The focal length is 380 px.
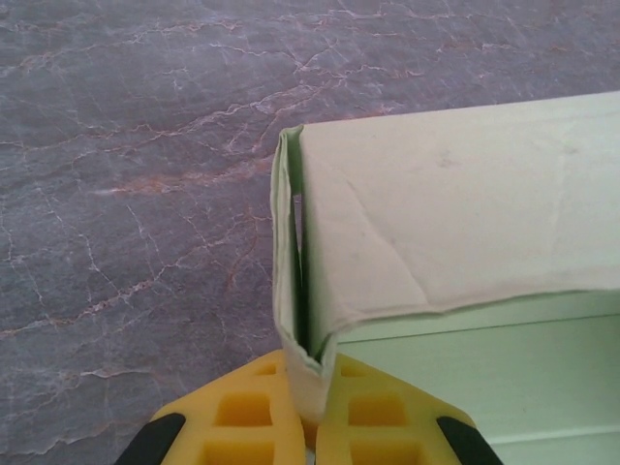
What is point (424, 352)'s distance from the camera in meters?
0.135

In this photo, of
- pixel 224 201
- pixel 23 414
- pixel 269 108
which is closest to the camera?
pixel 23 414

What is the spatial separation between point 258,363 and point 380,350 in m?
0.063

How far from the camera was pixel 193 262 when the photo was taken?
0.556ft

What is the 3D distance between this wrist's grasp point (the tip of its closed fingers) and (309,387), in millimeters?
32

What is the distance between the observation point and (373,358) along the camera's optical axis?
5.20 inches

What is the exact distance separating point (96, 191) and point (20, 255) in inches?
1.56

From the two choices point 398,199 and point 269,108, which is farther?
point 269,108

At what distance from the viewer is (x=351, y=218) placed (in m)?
0.072

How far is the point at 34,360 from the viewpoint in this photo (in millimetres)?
138

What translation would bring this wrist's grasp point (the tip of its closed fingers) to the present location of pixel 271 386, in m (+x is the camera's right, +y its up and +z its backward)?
(-0.008, 0.005, 0.020)

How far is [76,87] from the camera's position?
0.637 ft

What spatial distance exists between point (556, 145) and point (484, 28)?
309 millimetres

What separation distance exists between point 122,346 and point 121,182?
0.076 metres

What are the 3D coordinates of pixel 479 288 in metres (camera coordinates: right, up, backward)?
(0.029, -0.009, -0.064)

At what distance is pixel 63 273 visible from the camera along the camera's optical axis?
0.153 metres

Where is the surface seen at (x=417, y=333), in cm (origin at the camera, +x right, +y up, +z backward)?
(4.0, -3.6, -13.5)

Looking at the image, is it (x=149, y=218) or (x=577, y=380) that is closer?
(x=577, y=380)

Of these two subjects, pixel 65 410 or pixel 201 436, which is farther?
pixel 65 410

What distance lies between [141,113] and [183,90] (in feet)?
0.092

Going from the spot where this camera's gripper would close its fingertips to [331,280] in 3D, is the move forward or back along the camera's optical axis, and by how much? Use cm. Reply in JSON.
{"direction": "back", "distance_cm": 2.9}

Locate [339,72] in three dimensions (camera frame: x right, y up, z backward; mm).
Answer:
(23, 107, -253)

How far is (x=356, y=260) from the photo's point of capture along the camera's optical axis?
6.7 centimetres

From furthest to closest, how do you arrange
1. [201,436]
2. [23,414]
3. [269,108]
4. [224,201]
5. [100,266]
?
[269,108], [224,201], [100,266], [23,414], [201,436]

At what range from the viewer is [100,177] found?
176mm

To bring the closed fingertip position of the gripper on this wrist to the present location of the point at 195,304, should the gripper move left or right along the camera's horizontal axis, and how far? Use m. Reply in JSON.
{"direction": "left", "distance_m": 0.048}

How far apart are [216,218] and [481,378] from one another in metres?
0.129
